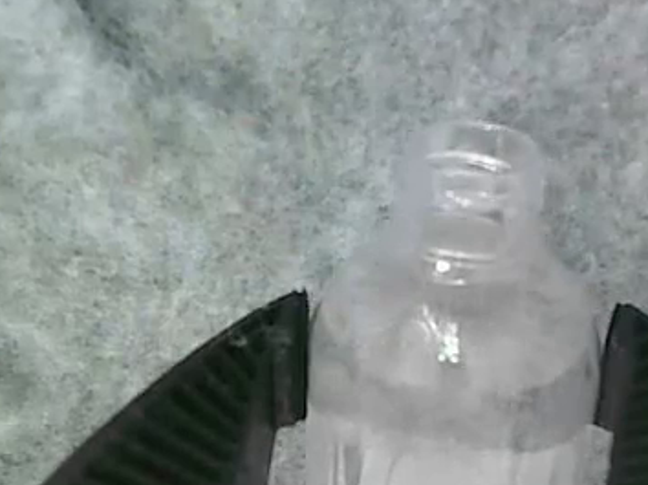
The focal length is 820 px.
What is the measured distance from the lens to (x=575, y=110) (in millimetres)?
120

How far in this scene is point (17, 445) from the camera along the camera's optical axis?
0.17m

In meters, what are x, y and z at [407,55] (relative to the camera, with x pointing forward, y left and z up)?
(0.121, -0.012, 0.028)

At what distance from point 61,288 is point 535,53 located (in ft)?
0.30

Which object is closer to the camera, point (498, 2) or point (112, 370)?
point (498, 2)

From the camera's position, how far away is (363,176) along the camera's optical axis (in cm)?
13.1

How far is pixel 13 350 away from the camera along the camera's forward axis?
0.16 metres

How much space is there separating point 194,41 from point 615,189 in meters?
0.07

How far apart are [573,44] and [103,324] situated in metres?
0.10

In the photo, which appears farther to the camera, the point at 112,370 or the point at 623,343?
the point at 112,370

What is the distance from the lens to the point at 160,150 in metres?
0.13

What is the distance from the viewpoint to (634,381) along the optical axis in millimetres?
109

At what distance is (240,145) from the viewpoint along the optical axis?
132mm

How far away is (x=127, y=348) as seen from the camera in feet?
0.51

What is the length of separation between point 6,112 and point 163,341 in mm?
48

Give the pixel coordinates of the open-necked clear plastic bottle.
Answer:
(475, 193)

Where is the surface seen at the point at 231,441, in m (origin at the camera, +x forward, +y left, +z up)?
(0.105, 0.011, -0.024)
